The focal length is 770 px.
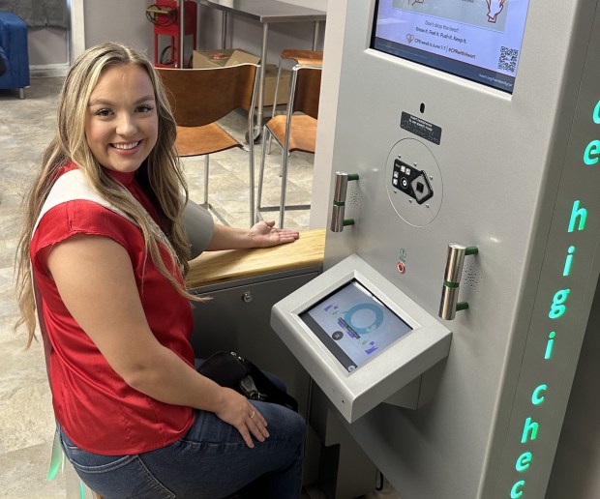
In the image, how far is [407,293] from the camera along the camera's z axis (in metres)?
1.34

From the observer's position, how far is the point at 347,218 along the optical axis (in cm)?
148

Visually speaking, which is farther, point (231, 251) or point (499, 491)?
point (231, 251)

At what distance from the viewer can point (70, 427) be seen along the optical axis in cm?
134

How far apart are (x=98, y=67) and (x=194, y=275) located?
487mm

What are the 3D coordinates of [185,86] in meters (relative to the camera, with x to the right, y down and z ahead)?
(-0.45, -0.64, 3.00)

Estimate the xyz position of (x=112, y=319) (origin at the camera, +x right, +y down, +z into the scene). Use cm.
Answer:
(-30, 11, 121)

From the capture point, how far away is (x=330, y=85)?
1.97m

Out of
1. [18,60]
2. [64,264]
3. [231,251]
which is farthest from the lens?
[18,60]

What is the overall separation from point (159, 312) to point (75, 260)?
0.69 ft

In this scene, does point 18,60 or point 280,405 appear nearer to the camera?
point 280,405

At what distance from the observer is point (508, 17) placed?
1029 mm

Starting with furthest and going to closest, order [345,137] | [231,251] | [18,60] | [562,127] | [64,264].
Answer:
1. [18,60]
2. [231,251]
3. [345,137]
4. [64,264]
5. [562,127]

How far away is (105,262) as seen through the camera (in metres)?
1.19

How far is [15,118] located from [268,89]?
1779mm

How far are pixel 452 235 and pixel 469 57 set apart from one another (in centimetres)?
27

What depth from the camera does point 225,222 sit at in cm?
375

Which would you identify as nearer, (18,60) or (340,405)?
(340,405)

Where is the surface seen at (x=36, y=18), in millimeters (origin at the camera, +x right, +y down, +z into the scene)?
(-2250, -1969, 6539)

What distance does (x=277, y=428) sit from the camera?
1.44 m

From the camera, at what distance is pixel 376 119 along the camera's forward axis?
133 cm

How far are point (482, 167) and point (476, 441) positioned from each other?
450 mm

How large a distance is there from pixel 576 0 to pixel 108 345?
84 centimetres
